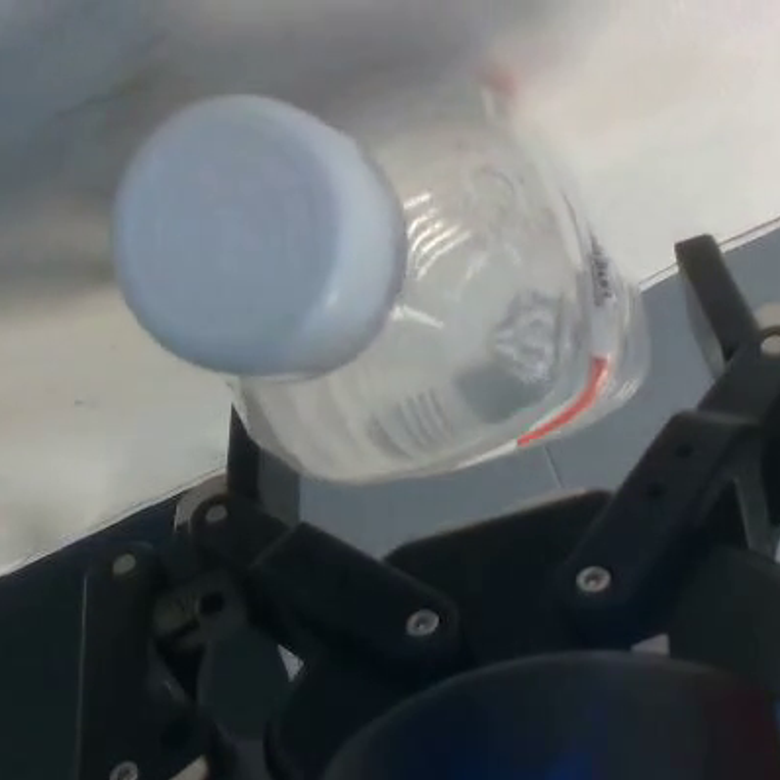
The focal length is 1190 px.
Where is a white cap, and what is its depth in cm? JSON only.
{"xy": [259, 236], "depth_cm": 13.5}
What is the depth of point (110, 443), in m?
0.47
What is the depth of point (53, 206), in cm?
19.7
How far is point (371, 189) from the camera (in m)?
0.14
